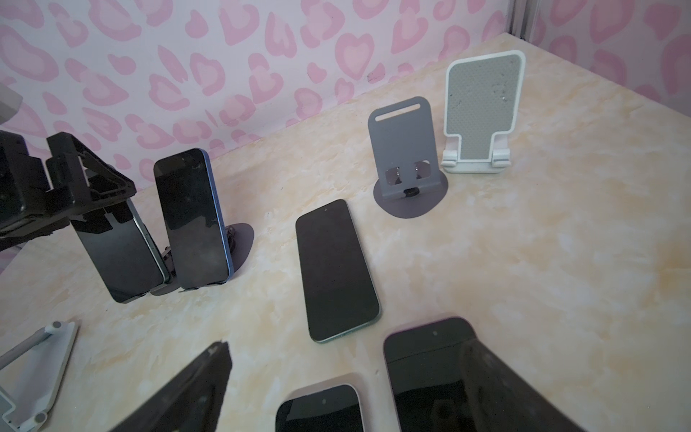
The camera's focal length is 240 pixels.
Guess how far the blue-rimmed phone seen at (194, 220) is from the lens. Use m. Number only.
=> 0.278
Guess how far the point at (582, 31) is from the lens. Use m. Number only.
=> 0.360
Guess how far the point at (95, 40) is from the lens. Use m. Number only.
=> 0.384
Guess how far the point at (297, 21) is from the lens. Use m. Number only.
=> 0.404
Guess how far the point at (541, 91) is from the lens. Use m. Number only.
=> 0.317
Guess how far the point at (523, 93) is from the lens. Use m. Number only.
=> 0.327
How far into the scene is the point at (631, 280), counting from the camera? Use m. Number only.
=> 0.177
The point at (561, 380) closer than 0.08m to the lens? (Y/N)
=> N
